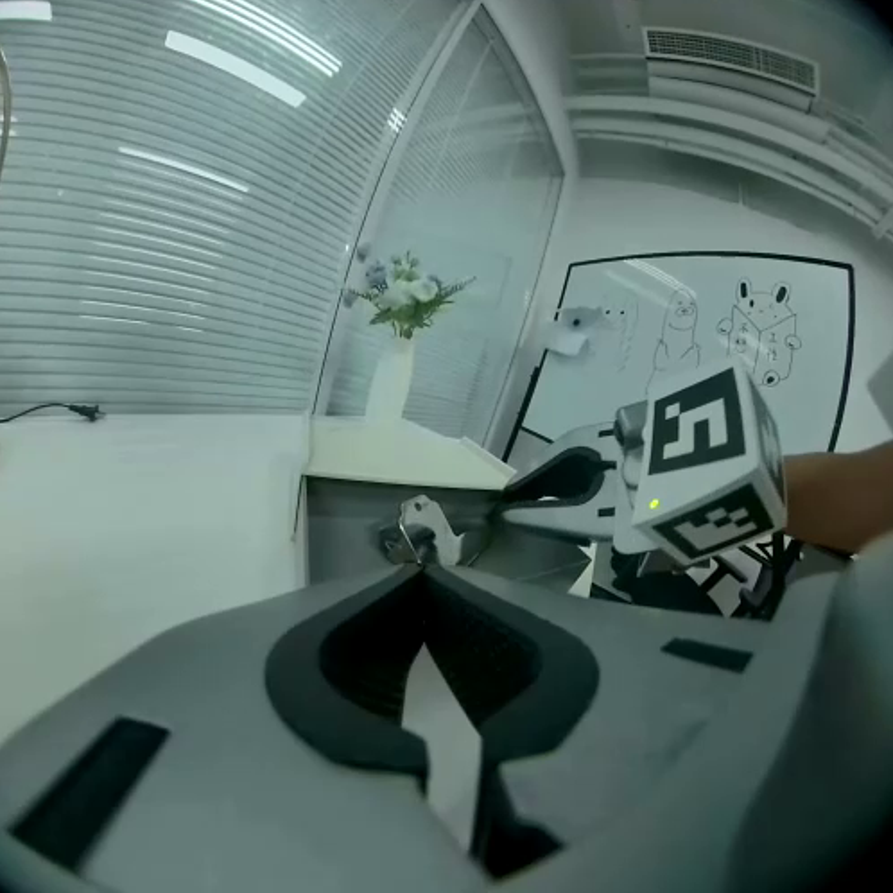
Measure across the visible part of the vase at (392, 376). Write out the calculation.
Real span ≈ 15.3 cm
Edge pixels: (382, 418), (402, 338)
Span in the image = √((402 − 382)² + (418 − 338)²) = 82 px
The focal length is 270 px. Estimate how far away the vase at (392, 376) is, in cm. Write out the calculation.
Depth = focal length × real span ÷ span in the image = 270 × 15.3 ÷ 82 = 50.4 cm
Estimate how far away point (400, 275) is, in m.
0.444
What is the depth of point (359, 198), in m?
0.481
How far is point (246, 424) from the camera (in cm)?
44.7
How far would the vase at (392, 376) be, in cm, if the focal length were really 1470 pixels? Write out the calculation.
Depth = focal length × real span ÷ span in the image = 1470 × 15.3 ÷ 82 = 274.3 cm
